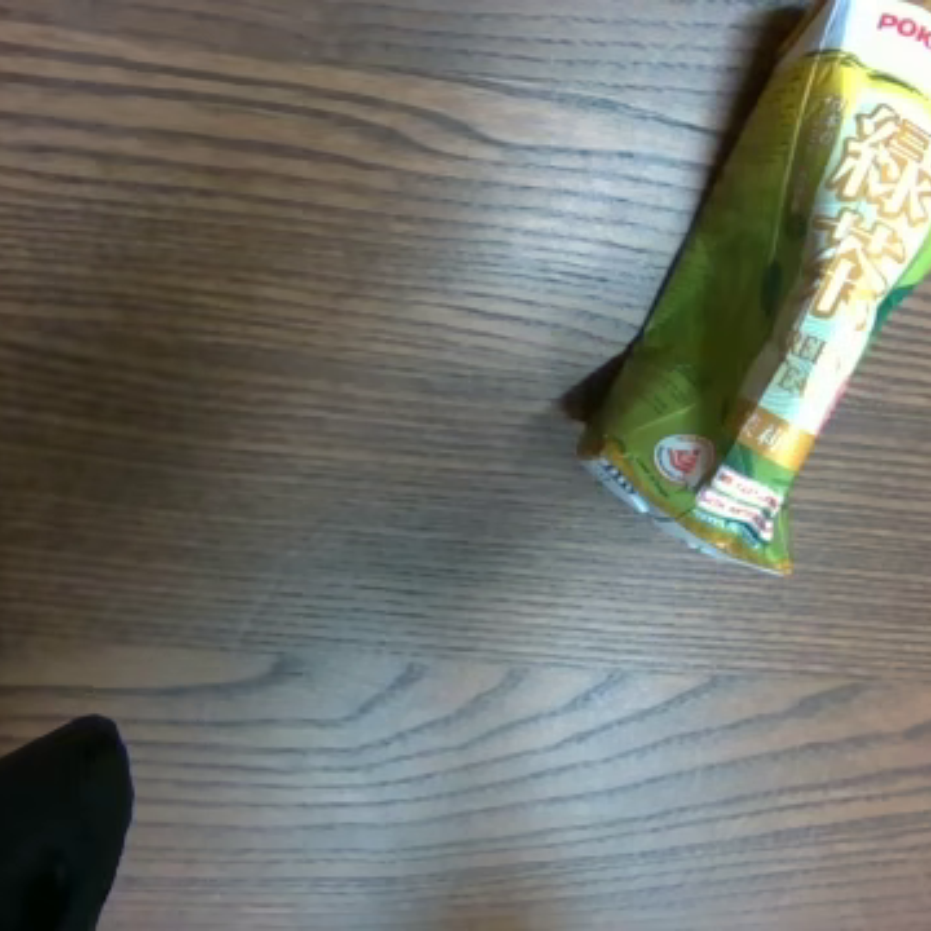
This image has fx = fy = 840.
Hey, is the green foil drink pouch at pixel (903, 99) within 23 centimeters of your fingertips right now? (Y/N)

Y

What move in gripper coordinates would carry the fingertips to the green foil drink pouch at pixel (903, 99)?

right 7.3 centimeters / up 6.5 centimeters / forward 11.8 centimeters

